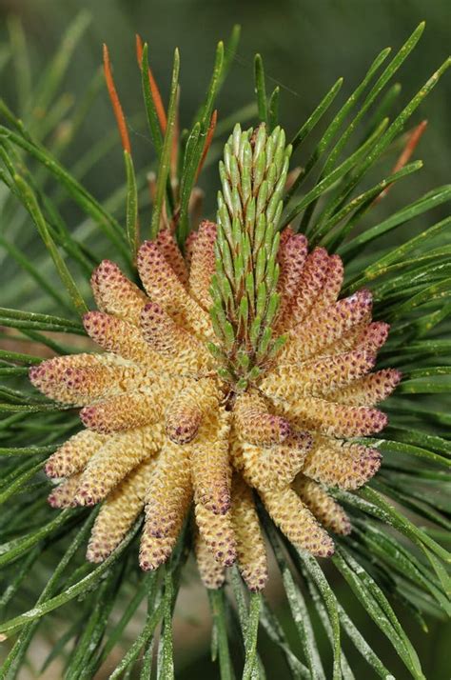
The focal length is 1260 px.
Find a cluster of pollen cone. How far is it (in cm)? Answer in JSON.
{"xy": [216, 422], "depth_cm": 20.6}
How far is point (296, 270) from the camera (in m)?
0.21
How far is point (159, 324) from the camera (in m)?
0.20
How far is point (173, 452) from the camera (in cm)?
20.2
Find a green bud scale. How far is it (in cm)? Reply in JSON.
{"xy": [249, 250], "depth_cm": 19.9}
